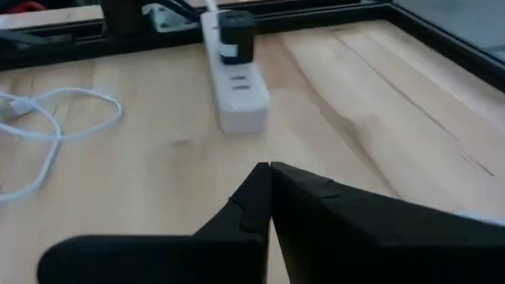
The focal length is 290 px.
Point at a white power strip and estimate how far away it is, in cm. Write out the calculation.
Pixel: (237, 95)
Opposite edges: (213, 75), (256, 67)
Size in pixels = √((256 − 213)² + (75 − 67)²) = 44 px
Physical size ≈ 4.0 cm
Distance = focal length × physical size ÷ size in pixels = 290 × 4.0 ÷ 44 = 26.4 cm
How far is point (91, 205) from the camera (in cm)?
20.8
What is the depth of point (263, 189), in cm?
8.0
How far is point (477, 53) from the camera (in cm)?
32.6
